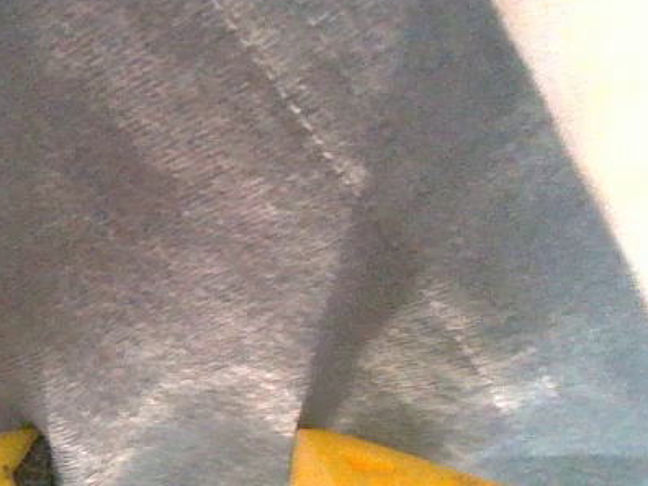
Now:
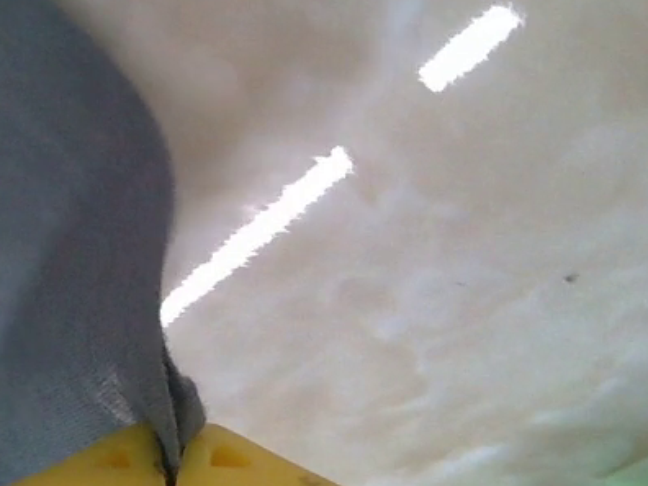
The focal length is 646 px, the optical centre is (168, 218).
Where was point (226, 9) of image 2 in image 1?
out of view
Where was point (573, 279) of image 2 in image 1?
out of view
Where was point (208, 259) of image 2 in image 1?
out of view
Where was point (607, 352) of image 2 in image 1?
out of view
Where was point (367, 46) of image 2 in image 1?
out of view
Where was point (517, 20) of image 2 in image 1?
out of view
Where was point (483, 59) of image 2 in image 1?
out of view
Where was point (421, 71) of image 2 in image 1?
out of view
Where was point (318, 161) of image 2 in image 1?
out of view
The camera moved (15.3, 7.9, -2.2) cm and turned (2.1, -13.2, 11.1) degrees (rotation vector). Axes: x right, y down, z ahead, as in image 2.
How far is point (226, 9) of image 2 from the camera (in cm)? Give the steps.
Same point in image 1: out of view, so can't triangulate
Estimated depth ≈ 10.7 cm
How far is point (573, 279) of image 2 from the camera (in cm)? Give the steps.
Same point in image 1: out of view, so can't triangulate
Estimated depth ≈ 12.7 cm
